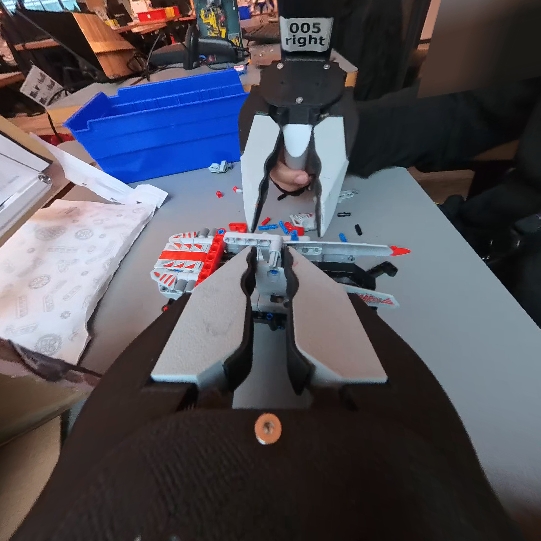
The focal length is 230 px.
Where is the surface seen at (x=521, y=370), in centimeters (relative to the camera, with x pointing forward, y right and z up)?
(16.4, 18.1, -7.2)

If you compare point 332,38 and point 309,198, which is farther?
point 309,198

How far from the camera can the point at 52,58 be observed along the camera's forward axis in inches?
89.22

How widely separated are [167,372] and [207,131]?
1.330ft

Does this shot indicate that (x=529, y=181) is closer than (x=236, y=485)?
No

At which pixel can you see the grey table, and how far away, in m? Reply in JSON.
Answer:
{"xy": [439, 336], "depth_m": 0.185}

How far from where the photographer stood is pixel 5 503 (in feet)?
0.46

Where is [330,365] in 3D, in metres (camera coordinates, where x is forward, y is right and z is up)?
(0.067, 0.018, -0.028)

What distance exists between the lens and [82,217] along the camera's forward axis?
0.31 meters

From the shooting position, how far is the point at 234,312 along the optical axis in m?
0.09

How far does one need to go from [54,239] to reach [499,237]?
0.51 m

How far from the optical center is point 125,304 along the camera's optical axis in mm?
236

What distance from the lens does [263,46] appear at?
2.832 ft

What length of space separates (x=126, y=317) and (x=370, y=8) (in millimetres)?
1256

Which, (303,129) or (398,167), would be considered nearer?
(303,129)

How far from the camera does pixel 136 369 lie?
0.07 metres

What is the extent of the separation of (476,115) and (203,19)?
772 mm

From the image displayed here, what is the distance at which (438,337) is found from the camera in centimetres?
18.5
